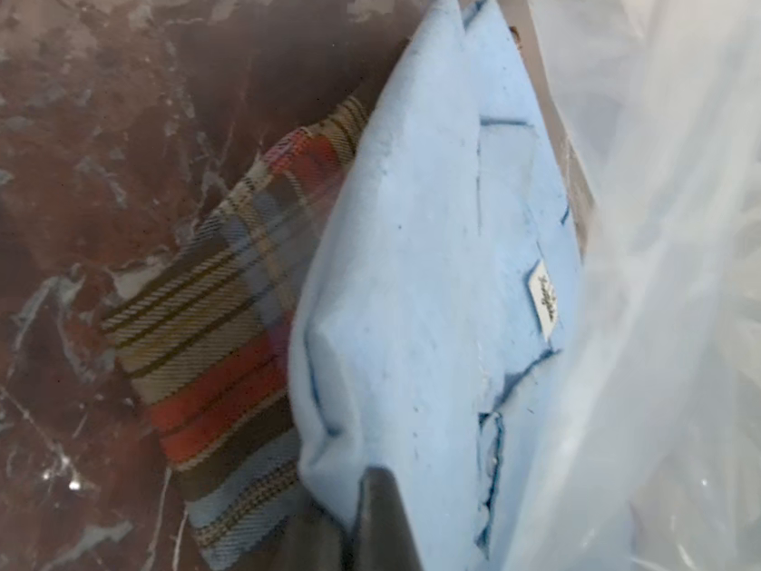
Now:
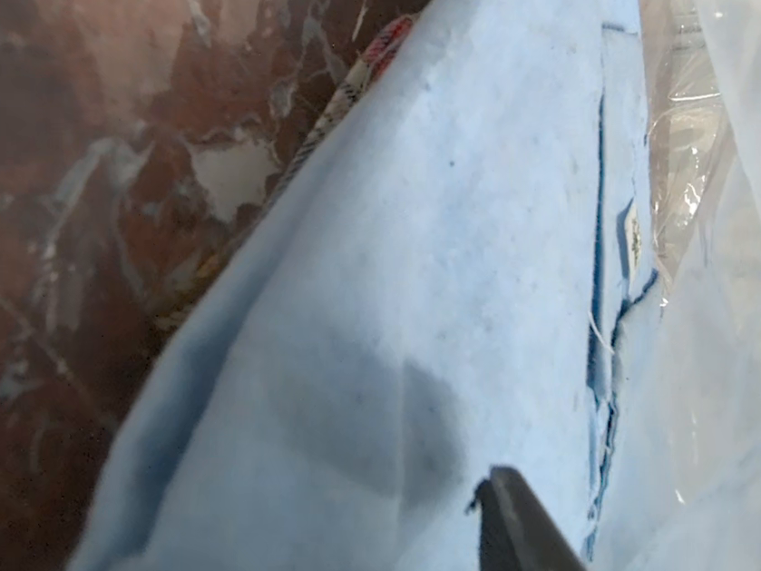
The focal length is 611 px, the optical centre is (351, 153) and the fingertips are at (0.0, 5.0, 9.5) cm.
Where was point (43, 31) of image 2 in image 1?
[11, 222]
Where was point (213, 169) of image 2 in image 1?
[130, 285]
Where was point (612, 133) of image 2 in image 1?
[493, 207]
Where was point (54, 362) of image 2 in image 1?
[21, 412]
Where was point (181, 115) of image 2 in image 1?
[105, 255]
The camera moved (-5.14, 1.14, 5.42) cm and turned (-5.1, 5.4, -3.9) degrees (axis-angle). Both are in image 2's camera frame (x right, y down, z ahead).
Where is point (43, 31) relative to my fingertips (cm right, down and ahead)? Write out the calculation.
Match in image 1: (11, 222)
Lens distortion: small, but non-square pixels can throw off triangulation
Depth by eye ≈ 7.8 cm
Right of the camera = (x − centre x) × depth ÷ focal length = (43 − 351) × 7.8 ÷ 611 = -3.9 cm
Down from the camera = (y − centre y) × depth ÷ focal length = (31 − 153) × 7.8 ÷ 611 = -1.6 cm
From the fingertips = (right, down, depth) − fingertips = (-3.9, -1.6, 7.8) − (0.0, 5.0, 9.5) = (-3.9, -6.6, -1.7) cm
Is that point where the fingertips would close? no
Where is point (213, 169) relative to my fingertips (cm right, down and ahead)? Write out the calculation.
Match in image 1: (130, 285)
Lens distortion: small
Corrected for the turn = (130, 285) rotated by (5.1, -5.4, 3.9) degrees = (59, 216)
Parallax in x = 59 − 213 = -154 px
Pixels from centre = 59 − 351 = -292 px
Depth = (focal length × move right − pixels from centre × move ahead) ÷ parallax = (611 × (-5.14) − (-292) × 5.42) ÷ (-154) = (-3140.54 − (-1582.64)) ÷ (-154) = -1557.9 ÷ (-154) = 10.1 cm
Right of the camera = (x − centre x) × depth ÷ focal length = (213 − 351) × 10.1 ÷ 611 = -2.3 cm
Down from the camera = (y − centre y) × depth ÷ focal length = (169 − 153) × 10.1 ÷ 611 = 0.3 cm
From the fingertips = (right, down, depth) − fingertips = (-2.3, 0.3, 10.1) − (0.0, 5.0, 9.5) = (-2.3, -4.7, 0.6) cm
Is that point where the fingertips would close? no
